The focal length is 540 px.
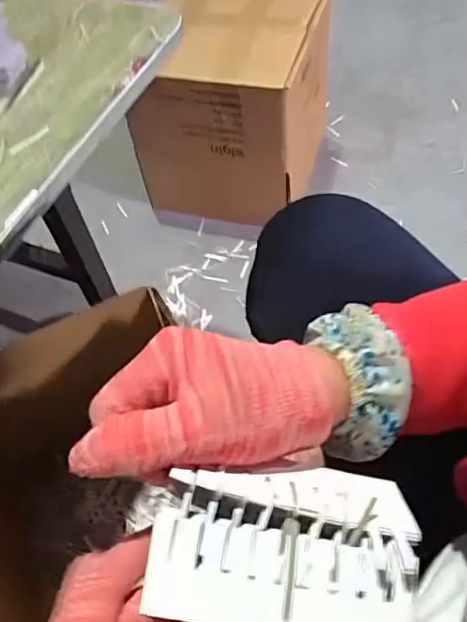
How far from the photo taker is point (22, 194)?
42.5 cm

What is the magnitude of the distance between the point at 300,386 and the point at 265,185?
0.78 metres

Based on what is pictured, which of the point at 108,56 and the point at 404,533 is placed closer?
the point at 404,533

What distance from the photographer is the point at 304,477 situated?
260 mm

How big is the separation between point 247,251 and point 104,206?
317mm

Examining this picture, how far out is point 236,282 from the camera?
97.1cm

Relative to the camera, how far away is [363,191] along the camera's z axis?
1.13 metres

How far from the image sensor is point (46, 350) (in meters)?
0.60

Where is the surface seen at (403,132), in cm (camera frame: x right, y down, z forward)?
(33.9, -35.5, 108.5)

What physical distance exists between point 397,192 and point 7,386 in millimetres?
854

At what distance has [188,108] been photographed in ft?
2.83

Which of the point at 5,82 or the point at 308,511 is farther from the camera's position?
the point at 5,82

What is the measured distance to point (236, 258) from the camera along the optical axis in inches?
39.23

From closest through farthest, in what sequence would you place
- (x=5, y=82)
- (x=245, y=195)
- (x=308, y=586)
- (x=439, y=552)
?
(x=308, y=586) < (x=439, y=552) < (x=5, y=82) < (x=245, y=195)

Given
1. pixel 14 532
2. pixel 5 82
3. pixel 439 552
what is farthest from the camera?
pixel 14 532

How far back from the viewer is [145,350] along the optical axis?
10.26 inches

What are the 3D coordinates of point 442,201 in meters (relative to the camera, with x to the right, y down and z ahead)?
(0.433, -0.228, 1.131)

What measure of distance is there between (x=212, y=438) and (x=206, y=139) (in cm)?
75.0

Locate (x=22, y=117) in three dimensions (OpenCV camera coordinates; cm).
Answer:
(-18.5, -17.0, 47.7)

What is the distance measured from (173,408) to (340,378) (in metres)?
0.08

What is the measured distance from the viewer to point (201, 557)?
237 mm

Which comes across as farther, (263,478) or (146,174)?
(146,174)

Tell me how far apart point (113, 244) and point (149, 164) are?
204 mm
